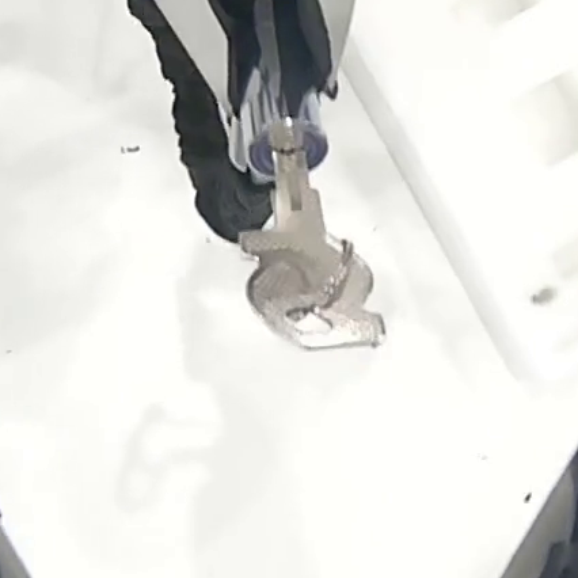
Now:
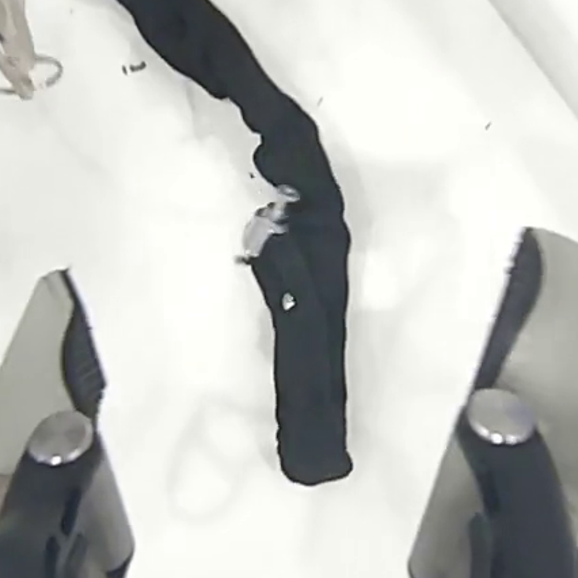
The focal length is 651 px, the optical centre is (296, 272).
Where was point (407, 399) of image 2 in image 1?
[298, 415]
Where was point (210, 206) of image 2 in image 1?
[171, 259]
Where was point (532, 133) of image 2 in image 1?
[402, 238]
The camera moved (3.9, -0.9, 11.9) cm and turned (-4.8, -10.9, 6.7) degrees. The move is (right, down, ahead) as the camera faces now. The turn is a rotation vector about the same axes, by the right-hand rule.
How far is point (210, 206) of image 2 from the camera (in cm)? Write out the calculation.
Match in image 1: (171, 259)
Lens distortion: small
Without the rotation = (171, 259) rotated by (4.8, 10.9, -6.7) degrees = (292, 212)
Shift in x = 292 − 210 = 82 px
Pixels from centre = 292 − 296 = -4 px
Depth = (focal length × move right − pixels from centre × move ahead) / shift = (651 × 3.9 − (-4) × 11.9) / 82 = (2538.9 − (-47.6)) / 82 = 2586.5 / 82 = 31.5 cm
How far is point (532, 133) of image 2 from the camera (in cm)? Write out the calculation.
Match in image 1: (402, 238)
Lens distortion: small
Without the rotation = (402, 238) rotated by (4.8, 10.9, -6.7) degrees = (528, 159)
Shift in y = 159 − 133 = 26 px
Pixels from centre = 159 − 272 = -113 px
Depth = (focal length × move down − pixels from centre × move ahead) / shift = (651 × (-0.9) − (-113) × 11.9) / 26 = (-585.9 − (-1344.7)) / 26 = 758.8 / 26 = 29.2 cm
